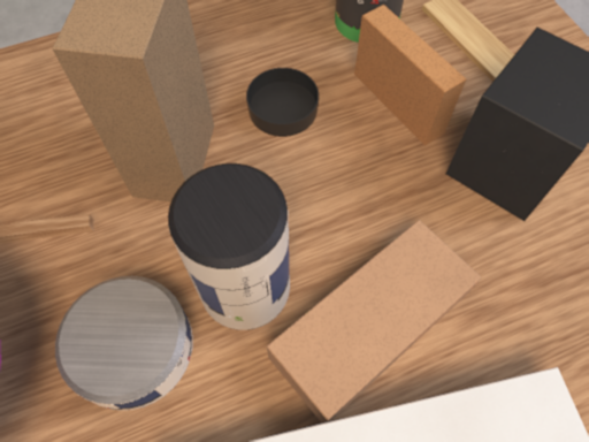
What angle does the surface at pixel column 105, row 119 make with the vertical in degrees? 0 degrees
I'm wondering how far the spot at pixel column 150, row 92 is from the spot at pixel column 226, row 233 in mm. 99 mm
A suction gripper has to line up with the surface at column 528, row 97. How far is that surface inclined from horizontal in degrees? 0 degrees
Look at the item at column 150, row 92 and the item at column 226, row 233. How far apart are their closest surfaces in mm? 51 mm
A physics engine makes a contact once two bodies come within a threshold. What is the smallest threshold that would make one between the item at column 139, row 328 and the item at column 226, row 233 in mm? 14 mm
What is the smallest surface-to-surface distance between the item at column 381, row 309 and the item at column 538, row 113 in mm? 68 mm
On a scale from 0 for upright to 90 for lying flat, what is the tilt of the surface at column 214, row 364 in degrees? 90 degrees
